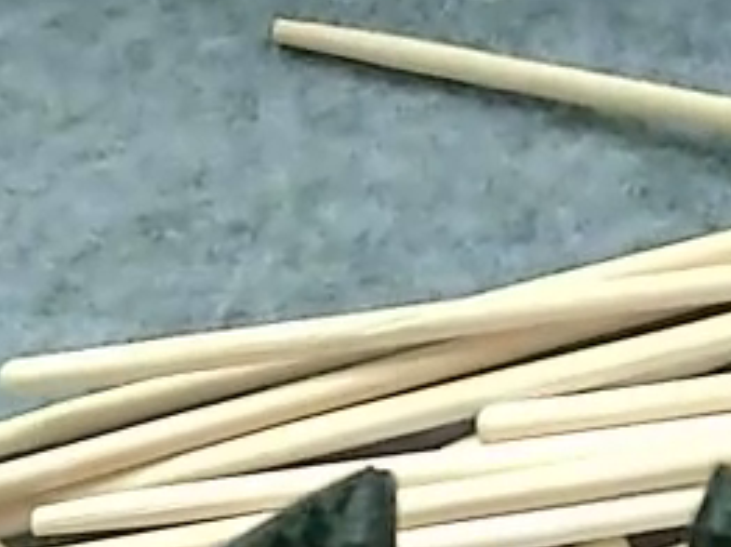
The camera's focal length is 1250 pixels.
dist the point at (606, 350) to the point at (168, 283)?
(A) 2.9 in
(B) 1.3 in
(C) 0.6 in
(A)
Give an estimate of the distance between the point at (48, 459) and the point at (82, 464).
0.2 in
Which is at less depth: the point at (397, 73) or the point at (48, 459)?
(A) the point at (397, 73)
(B) the point at (48, 459)
(B)
How far off is the point at (168, 283) from whoever took this picture?
(A) 4.5 in
(B) 8.2 in
(C) 14.9 in
(B)
How far is it from the point at (428, 227) over to the point at (537, 85)?
(A) 0.7 in
(B) 1.2 in
(B)
Depth estimate for the point at (82, 464), please.
(A) 5.0 in
(B) 7.4 in
(B)
quick q: the point at (537, 85) under 10 in from the cam?
(A) Yes
(B) No
(A)
What distance separates the point at (606, 350) from the camera?
(A) 1.6 in
(B) 7.2 in
(C) 3.4 in
(D) 0.8 in
(B)
